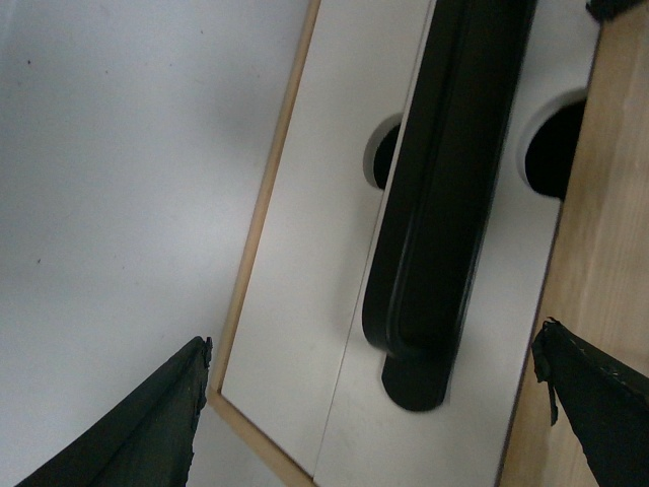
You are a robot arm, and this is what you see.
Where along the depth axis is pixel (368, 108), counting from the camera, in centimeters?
roughly 20.9 centimeters
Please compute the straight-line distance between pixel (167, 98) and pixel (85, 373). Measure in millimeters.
roughly 167 millimeters
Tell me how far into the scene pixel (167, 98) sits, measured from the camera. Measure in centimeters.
roughly 24.0 centimeters
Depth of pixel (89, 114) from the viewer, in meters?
roughly 0.218 meters
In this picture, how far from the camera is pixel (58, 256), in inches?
roughly 8.5 inches
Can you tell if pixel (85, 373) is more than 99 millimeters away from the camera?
yes
